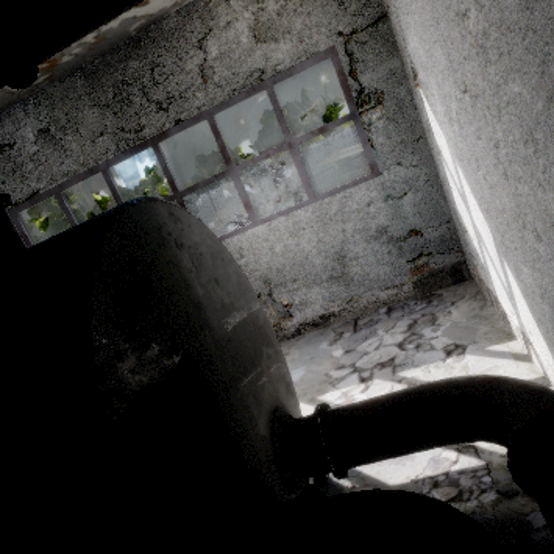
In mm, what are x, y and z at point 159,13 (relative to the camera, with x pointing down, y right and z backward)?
(-4818, -2175, -9542)

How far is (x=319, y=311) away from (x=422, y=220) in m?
2.81

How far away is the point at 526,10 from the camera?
299 centimetres

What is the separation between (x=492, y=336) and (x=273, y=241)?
188 inches

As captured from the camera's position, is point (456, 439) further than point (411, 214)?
No

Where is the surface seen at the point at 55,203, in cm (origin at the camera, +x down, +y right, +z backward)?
(-714, -2219, -4985)

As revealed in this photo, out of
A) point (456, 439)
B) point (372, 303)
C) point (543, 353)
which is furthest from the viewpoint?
point (372, 303)

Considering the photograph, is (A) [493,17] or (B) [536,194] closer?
(A) [493,17]

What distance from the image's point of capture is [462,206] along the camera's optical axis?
8.12 metres

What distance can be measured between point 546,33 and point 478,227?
471 cm

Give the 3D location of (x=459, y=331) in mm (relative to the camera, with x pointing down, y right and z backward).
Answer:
(918, 2952, -8160)

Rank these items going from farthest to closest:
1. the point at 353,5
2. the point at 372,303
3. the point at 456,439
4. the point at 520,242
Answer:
the point at 372,303 → the point at 353,5 → the point at 520,242 → the point at 456,439

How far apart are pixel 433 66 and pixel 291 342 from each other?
6235 millimetres

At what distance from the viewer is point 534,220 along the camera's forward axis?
427 cm

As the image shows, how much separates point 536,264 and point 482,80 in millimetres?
1699

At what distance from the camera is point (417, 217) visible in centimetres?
1005

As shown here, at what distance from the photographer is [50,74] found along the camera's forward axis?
9.98 meters

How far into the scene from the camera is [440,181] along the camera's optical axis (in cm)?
982

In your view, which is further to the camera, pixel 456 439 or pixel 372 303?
pixel 372 303

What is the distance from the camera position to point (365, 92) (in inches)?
379

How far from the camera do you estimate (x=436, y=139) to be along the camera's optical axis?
8.52 m

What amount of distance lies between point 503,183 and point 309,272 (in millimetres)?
6013

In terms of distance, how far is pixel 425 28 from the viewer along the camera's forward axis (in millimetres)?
6194
